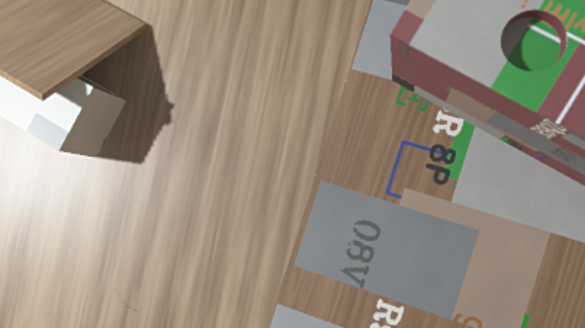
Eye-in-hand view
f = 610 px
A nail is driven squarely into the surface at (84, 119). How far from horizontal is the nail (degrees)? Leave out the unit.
1
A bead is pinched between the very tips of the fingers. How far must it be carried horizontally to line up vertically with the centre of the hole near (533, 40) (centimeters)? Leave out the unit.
10.6
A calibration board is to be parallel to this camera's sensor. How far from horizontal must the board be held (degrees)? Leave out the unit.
11
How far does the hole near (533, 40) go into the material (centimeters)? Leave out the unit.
0.9
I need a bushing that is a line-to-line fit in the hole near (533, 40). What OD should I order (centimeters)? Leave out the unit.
2.1
